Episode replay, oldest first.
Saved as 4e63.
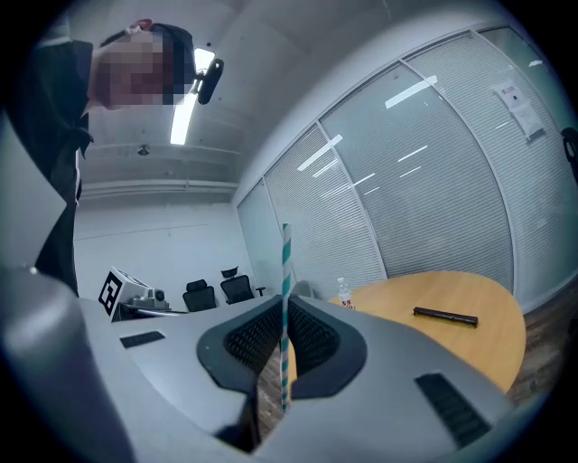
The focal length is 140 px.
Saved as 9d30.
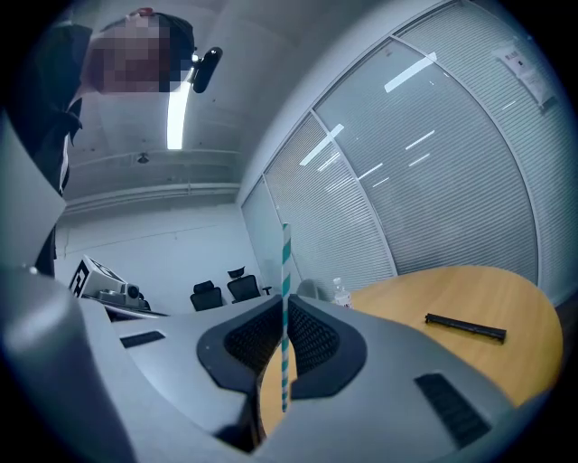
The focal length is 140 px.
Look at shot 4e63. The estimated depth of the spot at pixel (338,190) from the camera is 1.2 metres.
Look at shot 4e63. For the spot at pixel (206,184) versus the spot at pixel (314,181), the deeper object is the spot at pixel (206,184).
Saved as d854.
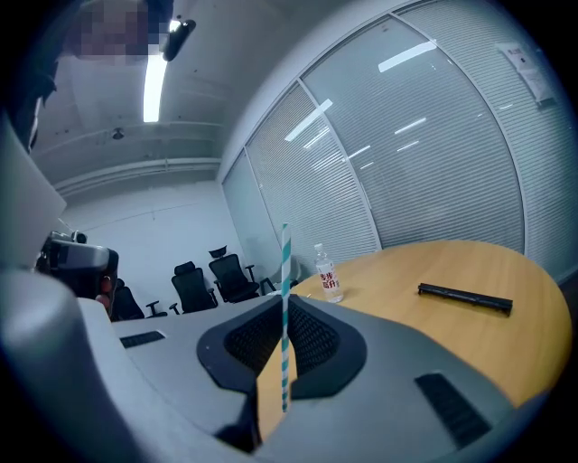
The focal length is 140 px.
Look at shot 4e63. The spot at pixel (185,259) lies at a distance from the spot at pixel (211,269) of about 0.5 metres.
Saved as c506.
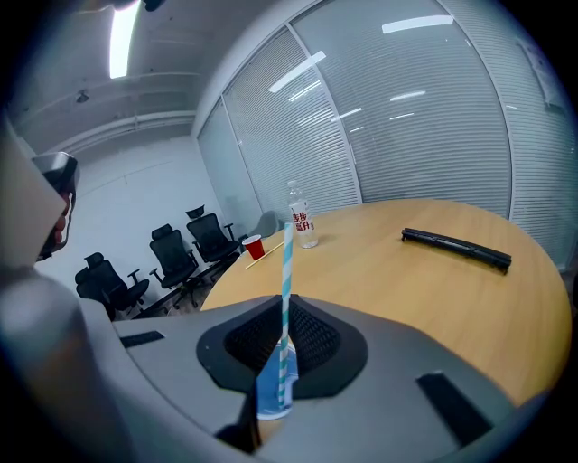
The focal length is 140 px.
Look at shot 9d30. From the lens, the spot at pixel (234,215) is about 2.8 metres away.
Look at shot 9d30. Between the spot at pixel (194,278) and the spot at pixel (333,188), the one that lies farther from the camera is the spot at pixel (194,278).
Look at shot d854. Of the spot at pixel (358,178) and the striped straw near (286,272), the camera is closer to the striped straw near (286,272).
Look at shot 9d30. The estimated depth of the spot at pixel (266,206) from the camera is 2.1 metres.
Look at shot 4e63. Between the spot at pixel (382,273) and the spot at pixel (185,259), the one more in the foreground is the spot at pixel (382,273).
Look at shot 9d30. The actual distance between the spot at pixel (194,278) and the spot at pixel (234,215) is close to 1.5 metres.
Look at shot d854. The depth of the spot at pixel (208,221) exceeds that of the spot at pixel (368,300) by 1.9 metres.
